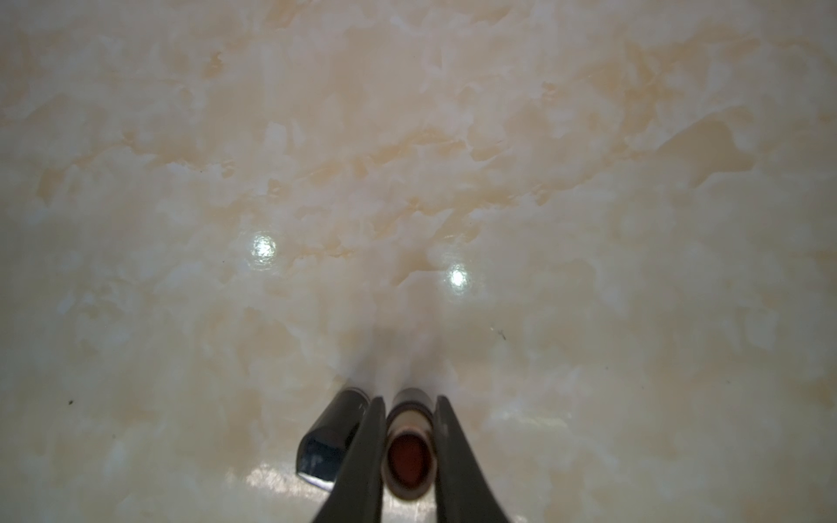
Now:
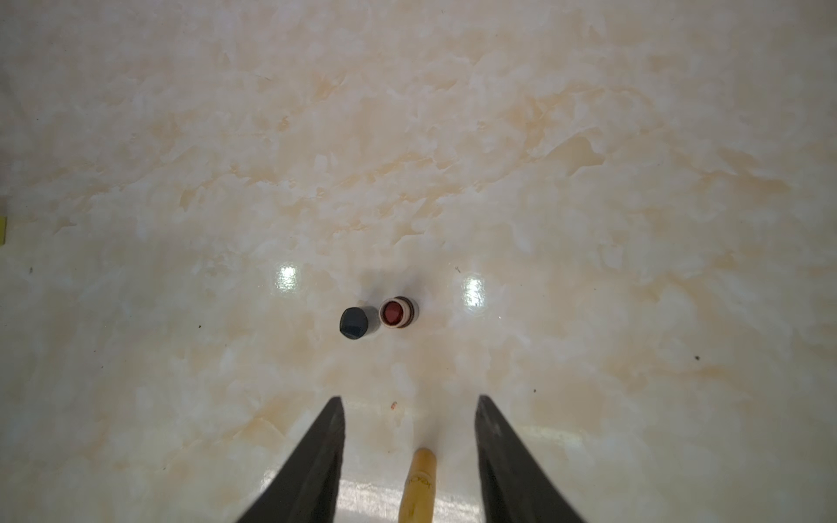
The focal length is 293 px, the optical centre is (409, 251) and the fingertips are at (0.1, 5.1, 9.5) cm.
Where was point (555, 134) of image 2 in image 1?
[673, 114]
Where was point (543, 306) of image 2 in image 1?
[641, 405]
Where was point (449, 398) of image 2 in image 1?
out of view
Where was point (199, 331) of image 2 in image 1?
[70, 409]
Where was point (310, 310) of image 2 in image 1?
[255, 388]
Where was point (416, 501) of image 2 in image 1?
out of view
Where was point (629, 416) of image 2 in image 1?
out of view
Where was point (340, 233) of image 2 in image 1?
[307, 260]
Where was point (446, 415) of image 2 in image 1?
out of view
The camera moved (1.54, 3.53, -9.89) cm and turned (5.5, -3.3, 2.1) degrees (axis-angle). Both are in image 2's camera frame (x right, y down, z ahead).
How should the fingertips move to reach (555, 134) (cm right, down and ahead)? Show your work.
Match in image 1: (673, 114)
Lens distortion: small
With the camera's turn undone = (673, 114) rotated by (-5.5, 3.3, -2.1) degrees = (688, 131)
Parallax in x = 688 - 555 = 133 px
Pixels from centre = 688 - 409 = 279 px
Depth = (focal length · move right - pixels from centre · move ahead) / parallax = (293 · 1.54 - 279 · (-9.89)) / 133 = (451.22 - (-2759.31)) / 133 = 3210.53 / 133 = 24.1 cm
Right of the camera ≈ 12.1 cm
Down from the camera ≈ -8.9 cm
From the fingertips = (right, down, depth) - fingertips = (12.1, -8.9, 24.1) - (0.1, 5.1, 9.5) = (12.0, -14.0, 14.6) cm
Between the fingers? no
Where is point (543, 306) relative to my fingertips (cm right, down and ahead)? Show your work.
Match in image 1: (641, 405)
Lens distortion: small
With the camera's turn undone = (641, 405) rotated by (-5.5, 3.3, -2.1) degrees = (692, 442)
Parallax in x = 692 - 543 = 149 px
Pixels from centre = 692 - 409 = 283 px
Depth = (focal length · move right - pixels from centre · move ahead) / parallax = (293 · 1.54 - 283 · (-9.89)) / 149 = (451.22 - (-2798.87)) / 149 = 3250.09 / 149 = 21.8 cm
Right of the camera ≈ 10.0 cm
Down from the camera ≈ 3.9 cm
From the fingertips = (right, down, depth) - fingertips = (10.0, 3.9, 21.8) - (0.1, 5.1, 9.5) = (9.9, -1.2, 12.3) cm
Between the fingers? no
